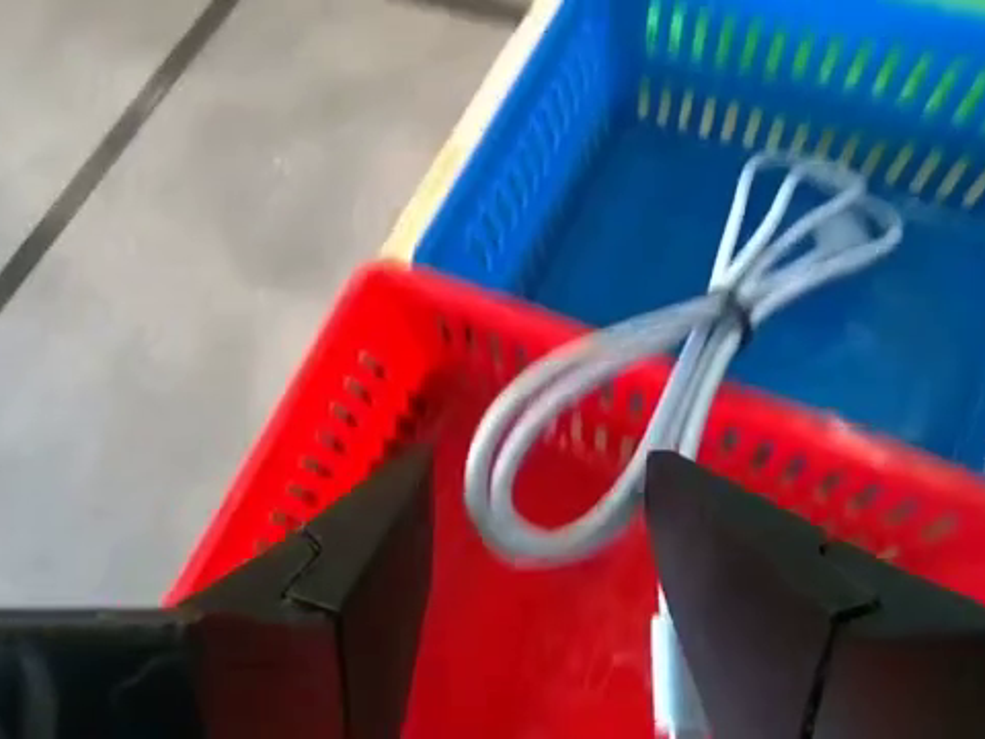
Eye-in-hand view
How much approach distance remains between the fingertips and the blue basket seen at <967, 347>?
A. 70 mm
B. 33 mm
A.
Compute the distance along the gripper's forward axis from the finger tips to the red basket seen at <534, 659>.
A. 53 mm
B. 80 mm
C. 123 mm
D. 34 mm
D.
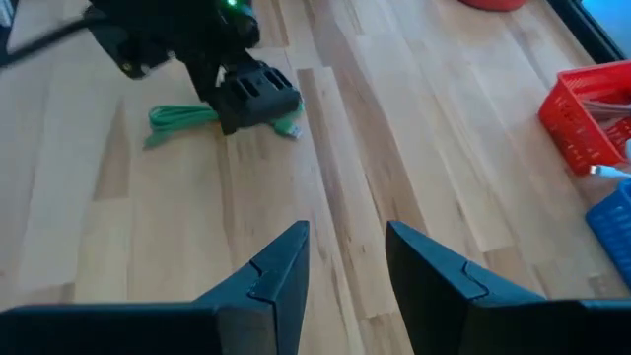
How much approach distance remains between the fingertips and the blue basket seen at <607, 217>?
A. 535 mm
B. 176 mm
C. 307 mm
B.
